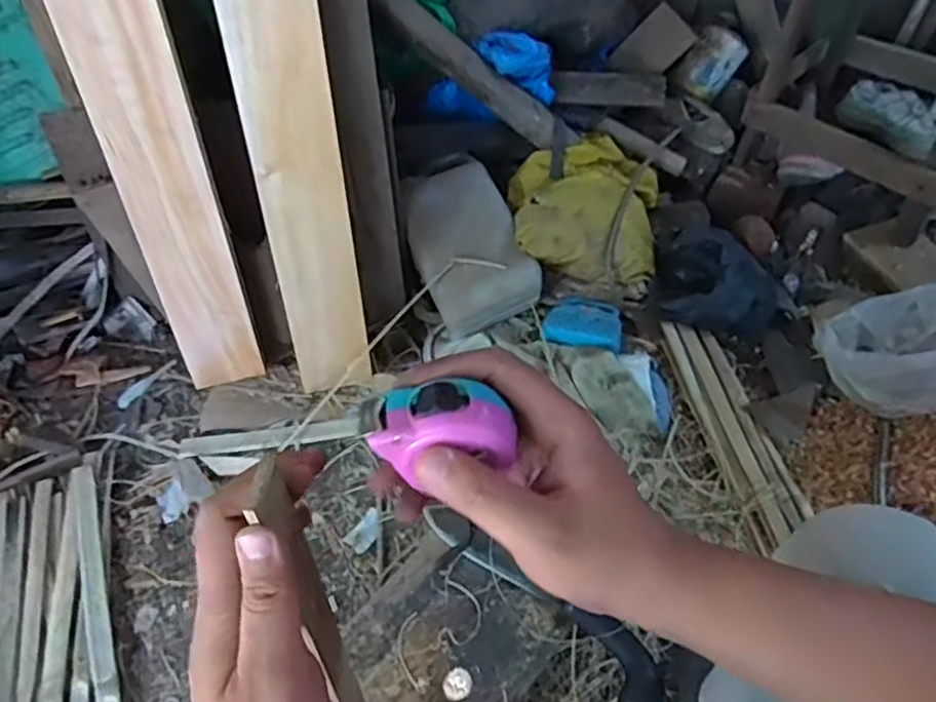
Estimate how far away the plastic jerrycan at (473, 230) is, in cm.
115.2
